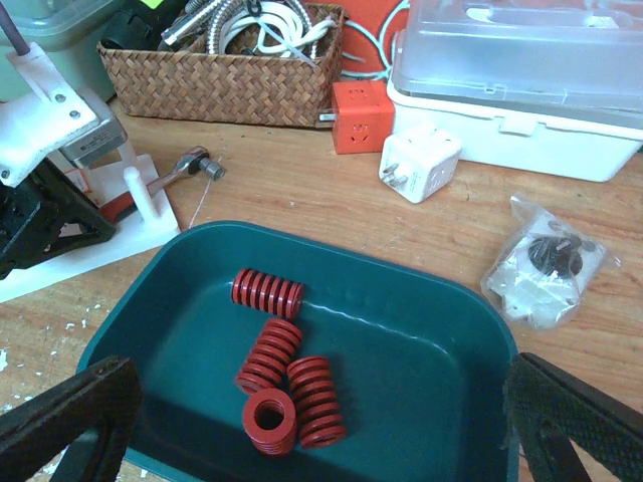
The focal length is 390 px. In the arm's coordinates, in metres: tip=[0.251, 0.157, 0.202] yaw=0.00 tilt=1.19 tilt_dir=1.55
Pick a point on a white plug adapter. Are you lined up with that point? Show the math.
White plug adapter: pixel (419, 162)
Where the gripper would land if lowered straight down: below the picture
Error right in the picture ~ 0.092 m
Error up in the picture ~ 0.255 m
Picture right, in the arm's axes = (cos(yaw), sin(yaw)) = (cos(0.00), sin(0.00)) = (1.000, 0.000)
Picture up, in the arm's axes = (-sin(yaw), cos(yaw)) = (0.000, 1.000)
Move = error right * picture right + error up * picture up = 0.092 * (1.000, 0.000) + 0.255 * (0.000, 1.000) = (0.092, 0.255) m
Target = tip + move = (0.251, 0.157) + (0.092, 0.255) = (0.343, 0.412) m
Length of the move = sqrt(0.092**2 + 0.255**2) = 0.271 m
Lined up (within 0.02 m)? 0.271 >= 0.02, so no
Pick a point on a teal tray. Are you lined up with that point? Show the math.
Teal tray: pixel (432, 332)
Where the gripper would land if lowered straight down: below the picture
Error right in the picture ~ 0.087 m
Error up in the picture ~ 0.103 m
Picture right, in the arm's axes = (cos(yaw), sin(yaw)) = (cos(0.00), sin(0.00)) = (1.000, 0.000)
Picture up, in the arm's axes = (-sin(yaw), cos(yaw)) = (0.000, 1.000)
Move = error right * picture right + error up * picture up = 0.087 * (1.000, 0.000) + 0.103 * (0.000, 1.000) = (0.087, 0.103) m
Target = tip + move = (0.251, 0.157) + (0.087, 0.103) = (0.338, 0.260) m
Length of the move = sqrt(0.087**2 + 0.103**2) = 0.135 m
Lined up (within 0.02 m)? 0.135 >= 0.02, so no
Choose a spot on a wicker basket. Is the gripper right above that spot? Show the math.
Wicker basket: pixel (222, 70)
Where the gripper would land if lowered straight down: below the picture
Error right in the picture ~ -0.107 m
Error up in the picture ~ 0.374 m
Picture right, in the arm's axes = (cos(yaw), sin(yaw)) = (cos(0.00), sin(0.00)) = (1.000, 0.000)
Picture up, in the arm's axes = (-sin(yaw), cos(yaw)) = (0.000, 1.000)
Move = error right * picture right + error up * picture up = -0.107 * (1.000, 0.000) + 0.374 * (0.000, 1.000) = (-0.107, 0.374) m
Target = tip + move = (0.251, 0.157) + (-0.107, 0.374) = (0.144, 0.531) m
Length of the move = sqrt((-0.107)**2 + 0.374**2) = 0.389 m
Lined up (within 0.02 m)? 0.389 >= 0.02, so no
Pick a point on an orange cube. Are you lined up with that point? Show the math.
Orange cube: pixel (362, 114)
Where the gripper would land if lowered straight down: below the picture
Error right in the picture ~ 0.044 m
Error up in the picture ~ 0.329 m
Picture right, in the arm's axes = (cos(yaw), sin(yaw)) = (cos(0.00), sin(0.00)) = (1.000, 0.000)
Picture up, in the arm's axes = (-sin(yaw), cos(yaw)) = (0.000, 1.000)
Move = error right * picture right + error up * picture up = 0.044 * (1.000, 0.000) + 0.329 * (0.000, 1.000) = (0.044, 0.329) m
Target = tip + move = (0.251, 0.157) + (0.044, 0.329) = (0.295, 0.486) m
Length of the move = sqrt(0.044**2 + 0.329**2) = 0.332 m
Lined up (within 0.02 m)? 0.332 >= 0.02, so no
